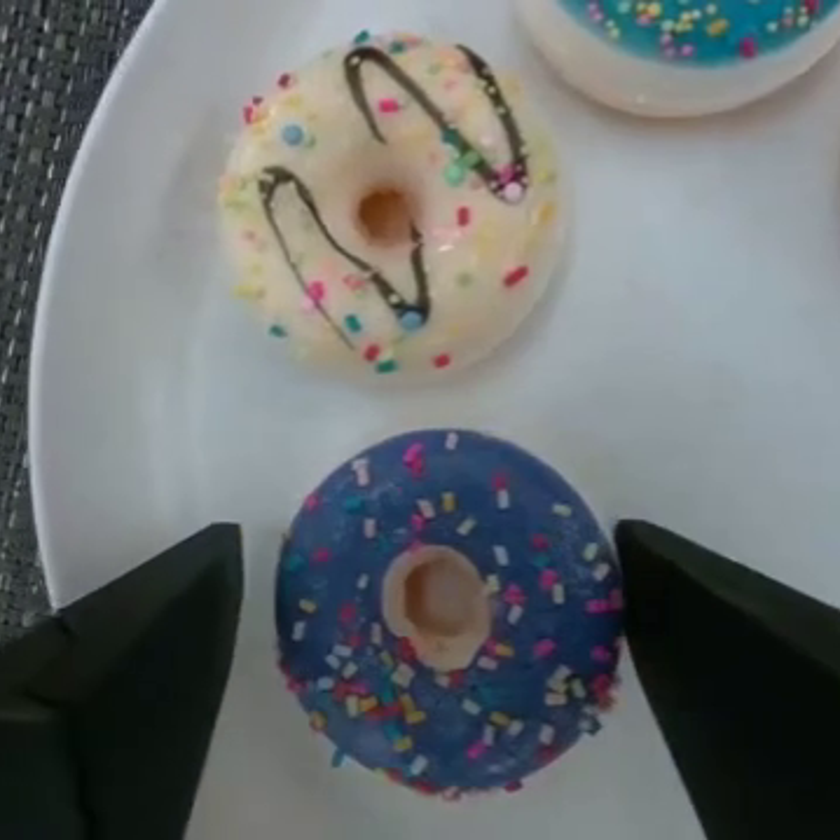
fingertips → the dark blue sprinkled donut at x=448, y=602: 17 millimeters
